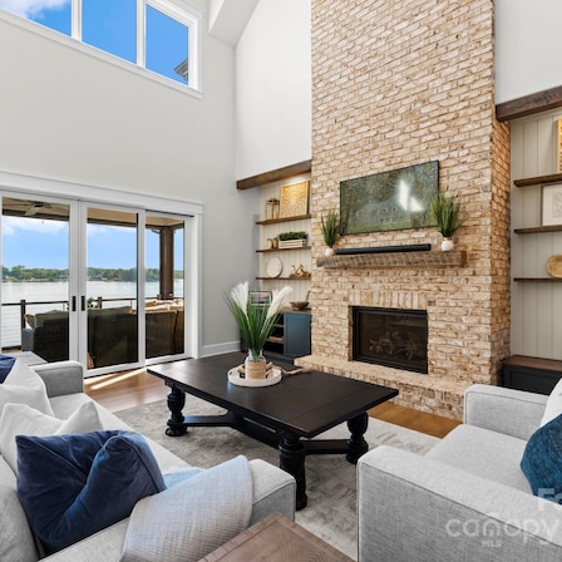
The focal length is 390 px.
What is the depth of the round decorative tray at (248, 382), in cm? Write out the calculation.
Opposite edges: (227, 377), (282, 377)
True size ≈ 36.8 cm
Size in pixels = 282 - 227 = 55 px
Distance = focal length · true size / size in pixels = 390 · 36.8 / 55 = 260.9 cm
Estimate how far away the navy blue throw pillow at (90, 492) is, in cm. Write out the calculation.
Opposite edges: (16, 488), (165, 488)
True size ≈ 35.0 cm
Size in pixels = 165 - 16 = 149 px
Distance = focal length · true size / size in pixels = 390 · 35.0 / 149 = 91.6 cm
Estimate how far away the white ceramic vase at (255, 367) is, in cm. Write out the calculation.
Opposite edges: (252, 350), (252, 379)
True size ≈ 19.3 cm
Size in pixels = 379 - 350 = 29 px
Distance = focal length · true size / size in pixels = 390 · 19.3 / 29 = 259.6 cm
